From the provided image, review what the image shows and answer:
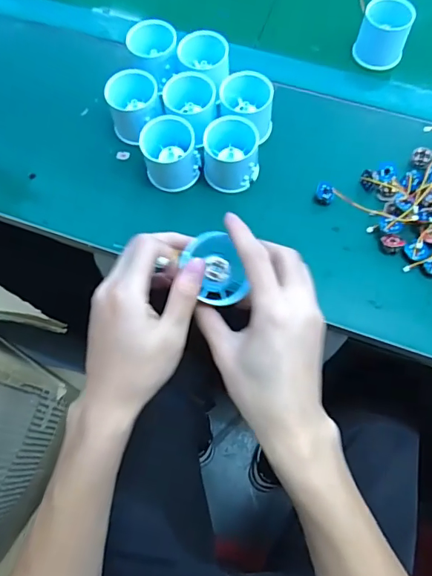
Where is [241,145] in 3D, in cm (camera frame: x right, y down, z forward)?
(2.6, -14.7, 46.6)

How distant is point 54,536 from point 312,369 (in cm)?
20.6

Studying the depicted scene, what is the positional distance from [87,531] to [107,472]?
40 mm

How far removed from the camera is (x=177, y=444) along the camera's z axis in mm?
575

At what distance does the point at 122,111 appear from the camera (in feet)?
1.48

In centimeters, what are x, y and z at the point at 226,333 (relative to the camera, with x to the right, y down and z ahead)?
(0.7, 3.2, 31.5)

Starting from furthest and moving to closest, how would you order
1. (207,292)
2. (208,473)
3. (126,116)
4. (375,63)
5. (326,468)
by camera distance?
(208,473) > (375,63) > (126,116) > (207,292) > (326,468)

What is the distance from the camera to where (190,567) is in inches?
19.04

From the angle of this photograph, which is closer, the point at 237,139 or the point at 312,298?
the point at 312,298

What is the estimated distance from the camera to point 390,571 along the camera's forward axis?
31.0 centimetres

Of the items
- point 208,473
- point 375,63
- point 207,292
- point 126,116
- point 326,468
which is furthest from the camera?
point 208,473

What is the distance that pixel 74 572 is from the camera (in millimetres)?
306

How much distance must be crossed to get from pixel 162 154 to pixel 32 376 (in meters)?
0.25

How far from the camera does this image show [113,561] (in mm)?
462

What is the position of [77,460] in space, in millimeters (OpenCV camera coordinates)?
(-94, 117, 306)

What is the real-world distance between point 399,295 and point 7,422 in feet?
1.23

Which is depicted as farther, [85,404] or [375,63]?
[375,63]

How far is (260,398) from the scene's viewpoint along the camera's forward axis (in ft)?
0.95

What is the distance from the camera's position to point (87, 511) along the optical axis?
1.013 feet

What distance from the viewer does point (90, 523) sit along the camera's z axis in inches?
12.27

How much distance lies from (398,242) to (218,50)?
0.27m

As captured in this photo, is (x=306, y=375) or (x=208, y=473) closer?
(x=306, y=375)

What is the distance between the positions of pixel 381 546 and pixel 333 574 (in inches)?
1.56
